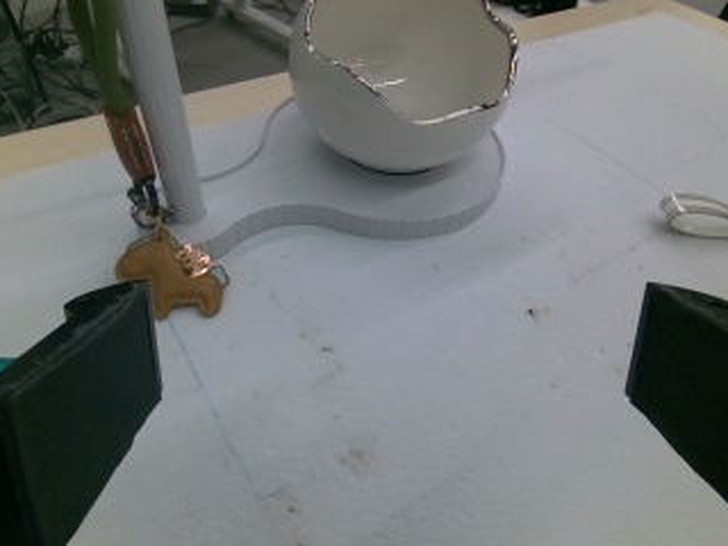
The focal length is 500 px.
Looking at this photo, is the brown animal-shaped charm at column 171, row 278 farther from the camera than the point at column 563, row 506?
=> Yes.
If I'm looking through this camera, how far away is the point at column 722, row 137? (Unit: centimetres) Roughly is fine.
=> 42 centimetres.
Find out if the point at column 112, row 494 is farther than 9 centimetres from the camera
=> Yes.
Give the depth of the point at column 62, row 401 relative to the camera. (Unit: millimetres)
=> 59 millimetres.
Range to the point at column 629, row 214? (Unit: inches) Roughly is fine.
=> 13 inches.
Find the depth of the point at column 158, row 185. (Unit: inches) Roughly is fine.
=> 11 inches.
